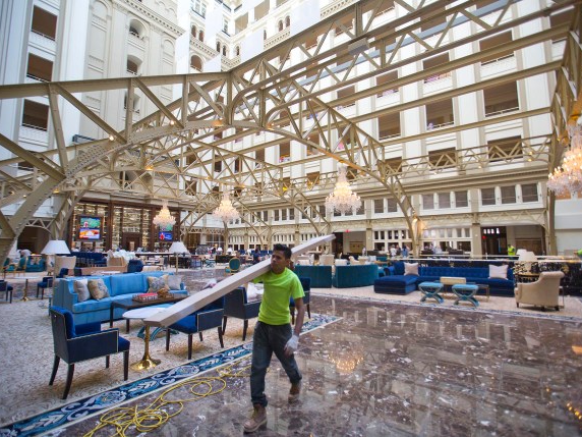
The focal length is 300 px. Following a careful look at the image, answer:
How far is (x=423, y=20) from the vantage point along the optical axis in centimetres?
485

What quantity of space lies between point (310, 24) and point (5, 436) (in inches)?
269

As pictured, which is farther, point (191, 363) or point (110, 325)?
point (110, 325)

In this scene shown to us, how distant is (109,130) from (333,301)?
6.68 m

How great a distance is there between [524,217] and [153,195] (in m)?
20.2

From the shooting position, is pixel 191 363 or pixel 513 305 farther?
pixel 513 305

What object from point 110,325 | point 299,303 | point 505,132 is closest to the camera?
point 299,303

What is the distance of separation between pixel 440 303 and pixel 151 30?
27.5 metres

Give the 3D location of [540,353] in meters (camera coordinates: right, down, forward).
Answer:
(3.41, 1.85, 3.96)

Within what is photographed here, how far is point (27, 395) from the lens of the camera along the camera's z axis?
3.14m

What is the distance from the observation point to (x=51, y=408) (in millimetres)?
2864

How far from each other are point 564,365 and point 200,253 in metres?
23.7

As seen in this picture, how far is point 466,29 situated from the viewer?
16996mm

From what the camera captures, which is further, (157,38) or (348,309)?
(157,38)

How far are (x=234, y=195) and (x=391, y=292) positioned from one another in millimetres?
16055

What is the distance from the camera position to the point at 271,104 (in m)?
15.8

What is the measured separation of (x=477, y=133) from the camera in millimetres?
16433

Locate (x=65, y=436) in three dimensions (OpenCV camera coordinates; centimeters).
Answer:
(-177, 171, 244)

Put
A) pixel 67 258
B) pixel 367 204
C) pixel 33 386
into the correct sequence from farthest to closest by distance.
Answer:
pixel 367 204 → pixel 67 258 → pixel 33 386

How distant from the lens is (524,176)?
42.2ft

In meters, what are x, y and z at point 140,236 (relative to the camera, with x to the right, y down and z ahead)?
(-11.02, 1.36, 22.66)

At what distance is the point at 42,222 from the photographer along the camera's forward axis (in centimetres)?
1738

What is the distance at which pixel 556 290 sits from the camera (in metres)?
6.51
